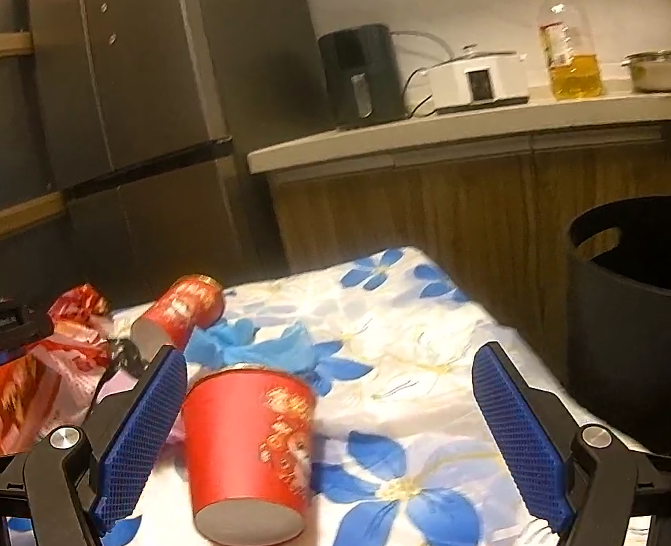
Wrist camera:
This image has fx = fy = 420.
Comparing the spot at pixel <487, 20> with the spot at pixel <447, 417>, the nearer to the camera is the spot at pixel <447, 417>.
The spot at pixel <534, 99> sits 101.4 centimetres from the camera.
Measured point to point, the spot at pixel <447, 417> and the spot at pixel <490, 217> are 67.3 centimetres apart.
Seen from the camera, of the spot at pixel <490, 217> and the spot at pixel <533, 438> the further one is the spot at pixel <490, 217>.
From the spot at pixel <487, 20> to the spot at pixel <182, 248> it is 114.3 centimetres.
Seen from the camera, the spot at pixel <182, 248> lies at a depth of 101.5 centimetres.
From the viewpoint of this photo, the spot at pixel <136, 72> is 86.1 centimetres away.
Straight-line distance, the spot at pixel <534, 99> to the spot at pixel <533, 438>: 118.4 centimetres.
